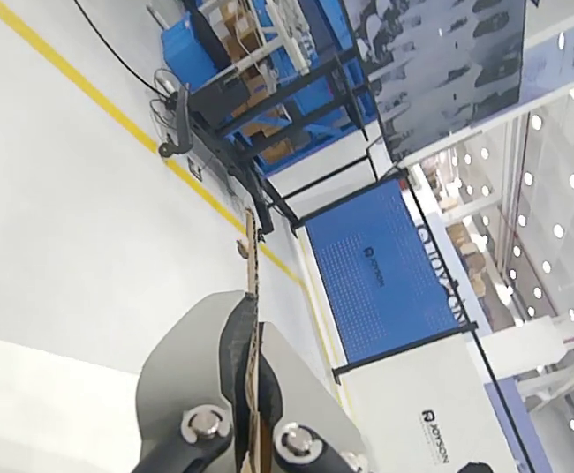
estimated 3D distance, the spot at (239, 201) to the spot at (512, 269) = 14.6 feet
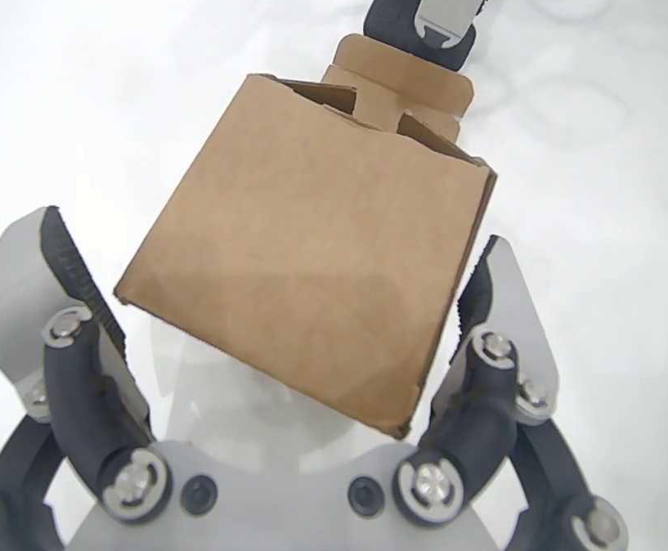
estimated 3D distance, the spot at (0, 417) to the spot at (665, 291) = 1.0 feet
